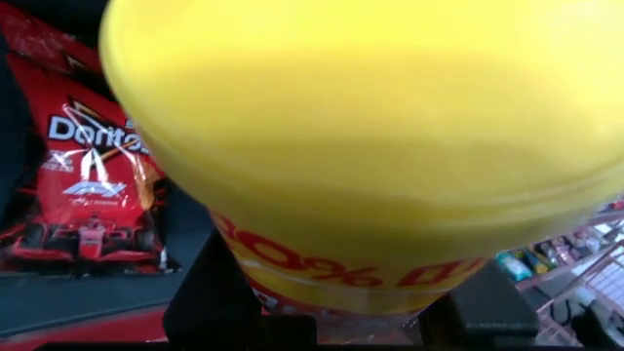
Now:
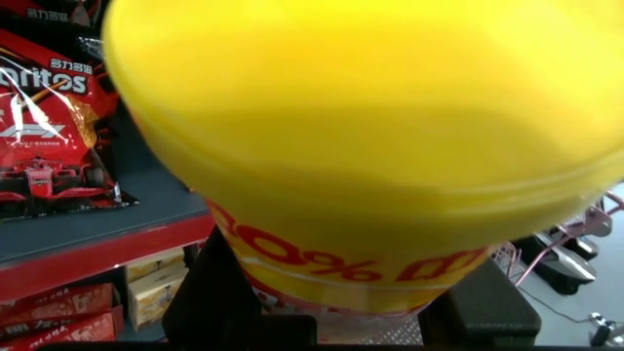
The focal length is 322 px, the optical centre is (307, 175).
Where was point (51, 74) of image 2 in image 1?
[124, 134]
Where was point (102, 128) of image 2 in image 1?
[160, 188]
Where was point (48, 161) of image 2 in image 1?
[103, 221]
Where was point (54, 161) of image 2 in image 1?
[108, 221]
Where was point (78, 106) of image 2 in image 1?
[142, 167]
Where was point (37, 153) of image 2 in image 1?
[94, 212]
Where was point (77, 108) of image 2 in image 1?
[141, 168]
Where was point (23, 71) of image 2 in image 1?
[100, 130]
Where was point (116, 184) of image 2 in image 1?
[163, 249]
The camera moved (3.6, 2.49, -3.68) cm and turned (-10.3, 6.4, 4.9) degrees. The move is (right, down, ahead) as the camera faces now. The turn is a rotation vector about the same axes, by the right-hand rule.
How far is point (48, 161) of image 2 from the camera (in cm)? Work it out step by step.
In image 1: (103, 221)
Lens distortion: small
Corrected for the turn = (103, 221) rotated by (10.3, -6.4, -4.9) degrees = (55, 184)
Shift in y = 184 - 161 = 23 px
Pixels from centre = 184 - 175 = 9 px
Depth = (focal length · move down - pixels from centre · move ahead) / shift = (322 · 2.49 - 9 · (-3.68)) / 23 = (801.78 - (-33.12)) / 23 = 834.9 / 23 = 36.3 cm
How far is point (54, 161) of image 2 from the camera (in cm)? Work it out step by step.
In image 1: (108, 221)
Lens distortion: small
Corrected for the turn = (108, 221) rotated by (10.3, -6.4, -4.9) degrees = (61, 184)
Shift in y = 184 - 161 = 23 px
Pixels from centre = 184 - 175 = 9 px
Depth = (focal length · move down - pixels from centre · move ahead) / shift = (322 · 2.49 - 9 · (-3.68)) / 23 = (801.78 - (-33.12)) / 23 = 834.9 / 23 = 36.3 cm
